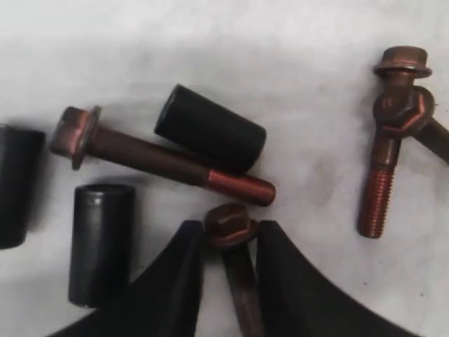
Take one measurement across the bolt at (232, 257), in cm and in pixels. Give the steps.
Physical size ≈ 3.8 cm
Edge pixels: (230, 203), (235, 311)
Size in the image = sqrt((235 - 230)^2 + (311 - 203)^2) = 108 px
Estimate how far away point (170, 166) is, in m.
0.104
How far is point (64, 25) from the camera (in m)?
0.109
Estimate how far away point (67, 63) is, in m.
0.109
